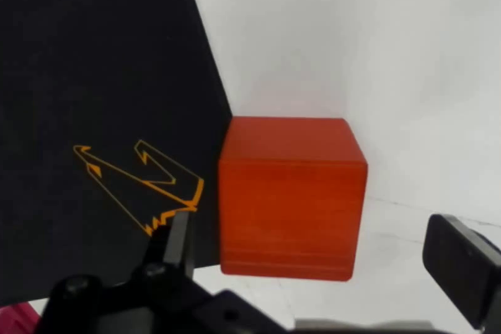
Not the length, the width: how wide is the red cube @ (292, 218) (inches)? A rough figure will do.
roughly 2 inches
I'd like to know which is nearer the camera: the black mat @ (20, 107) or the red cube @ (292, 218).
the red cube
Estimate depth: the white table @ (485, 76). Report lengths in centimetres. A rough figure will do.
roughly 19 centimetres
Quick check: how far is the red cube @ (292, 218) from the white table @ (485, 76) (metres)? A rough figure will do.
roughly 0.10 metres
